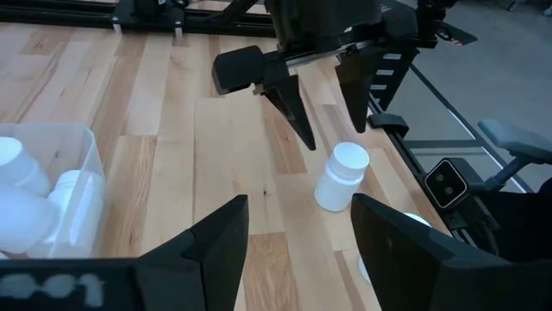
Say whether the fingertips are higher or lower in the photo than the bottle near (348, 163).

Lower.

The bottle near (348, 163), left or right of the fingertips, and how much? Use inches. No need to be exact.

2 inches right.

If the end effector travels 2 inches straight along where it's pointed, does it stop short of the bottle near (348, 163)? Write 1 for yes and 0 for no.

1

